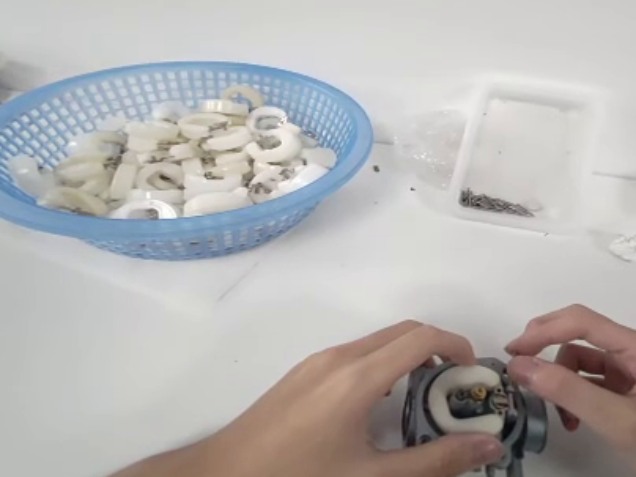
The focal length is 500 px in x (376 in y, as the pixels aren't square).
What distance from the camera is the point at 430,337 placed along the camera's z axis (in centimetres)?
26.4

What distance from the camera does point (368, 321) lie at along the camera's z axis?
1.252 feet

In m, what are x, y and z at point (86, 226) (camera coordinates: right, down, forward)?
(-0.133, -0.014, 0.335)

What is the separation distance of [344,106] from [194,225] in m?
0.196

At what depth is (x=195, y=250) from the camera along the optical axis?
39.1 cm

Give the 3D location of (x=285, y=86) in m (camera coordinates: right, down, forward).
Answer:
(-0.035, -0.195, 0.477)

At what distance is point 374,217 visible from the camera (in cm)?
45.3

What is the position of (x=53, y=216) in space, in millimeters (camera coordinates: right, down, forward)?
(-151, -21, 336)

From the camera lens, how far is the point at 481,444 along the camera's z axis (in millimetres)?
255

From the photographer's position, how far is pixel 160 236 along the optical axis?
1.154 ft

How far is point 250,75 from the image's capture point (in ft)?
1.591

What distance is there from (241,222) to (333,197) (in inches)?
5.78

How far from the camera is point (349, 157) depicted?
0.371m

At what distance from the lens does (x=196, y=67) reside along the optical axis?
1.595 ft
